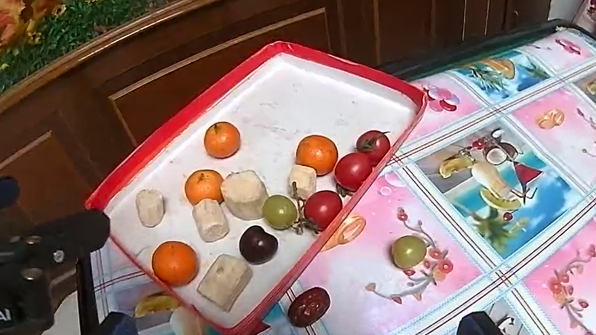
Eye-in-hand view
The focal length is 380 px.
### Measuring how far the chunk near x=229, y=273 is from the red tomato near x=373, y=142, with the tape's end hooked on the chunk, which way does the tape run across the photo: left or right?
right

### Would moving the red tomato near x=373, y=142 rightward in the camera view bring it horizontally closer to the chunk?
no

